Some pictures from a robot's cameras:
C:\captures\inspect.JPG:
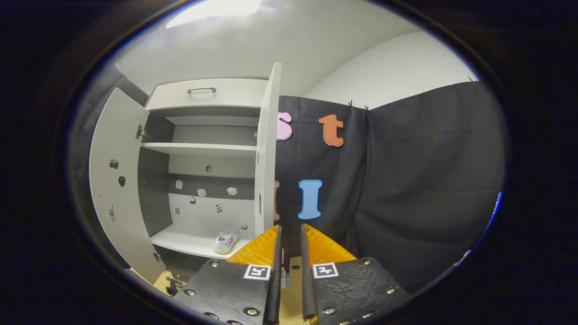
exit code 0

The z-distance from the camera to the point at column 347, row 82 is 56 inches.
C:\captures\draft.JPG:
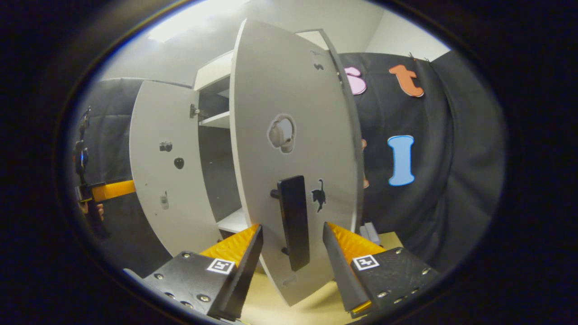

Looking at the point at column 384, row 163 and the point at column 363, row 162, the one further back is the point at column 384, row 163.
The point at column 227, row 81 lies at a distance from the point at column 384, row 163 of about 32 inches.
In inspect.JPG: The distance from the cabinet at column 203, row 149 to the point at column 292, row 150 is 22 inches.
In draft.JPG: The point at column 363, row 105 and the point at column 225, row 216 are 36 inches apart.
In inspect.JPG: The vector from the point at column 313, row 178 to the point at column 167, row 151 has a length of 32 inches.
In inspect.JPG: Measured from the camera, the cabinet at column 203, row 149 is 17 inches away.
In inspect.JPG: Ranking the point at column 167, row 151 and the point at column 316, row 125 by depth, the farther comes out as the point at column 316, row 125.
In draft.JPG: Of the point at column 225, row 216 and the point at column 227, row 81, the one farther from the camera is the point at column 225, row 216.
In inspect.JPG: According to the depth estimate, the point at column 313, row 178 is 35 inches from the camera.
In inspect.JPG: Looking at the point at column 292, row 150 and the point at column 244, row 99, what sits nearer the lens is the point at column 244, row 99.
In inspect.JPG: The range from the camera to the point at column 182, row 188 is 23 inches.
